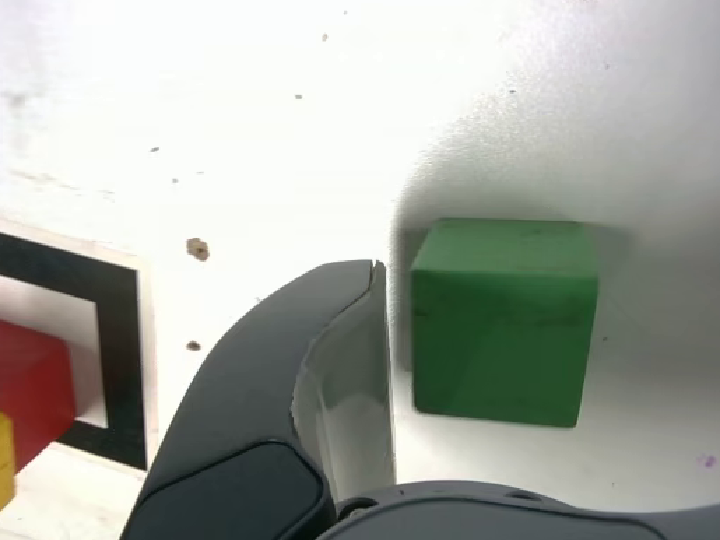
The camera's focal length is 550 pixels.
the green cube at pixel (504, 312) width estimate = 3.9 cm.
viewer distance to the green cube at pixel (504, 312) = 12.0 cm.
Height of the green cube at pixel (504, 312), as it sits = 4.2 cm.
